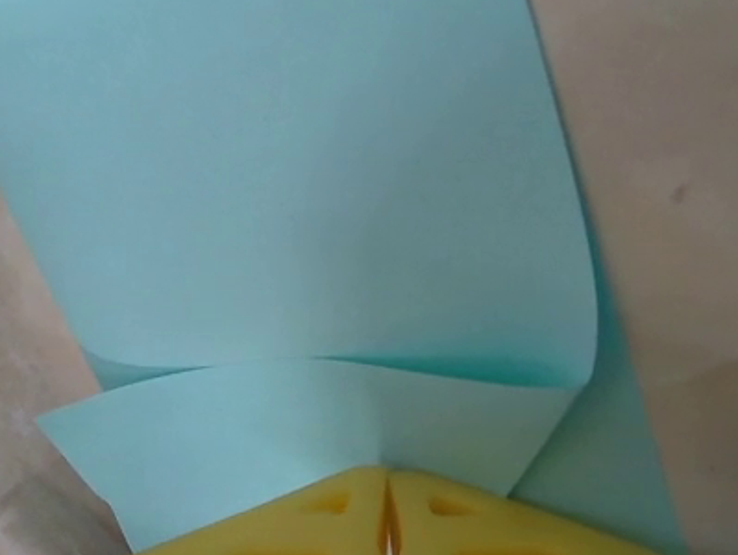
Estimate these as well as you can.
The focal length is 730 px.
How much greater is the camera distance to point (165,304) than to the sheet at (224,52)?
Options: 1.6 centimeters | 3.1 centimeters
3.1 centimeters
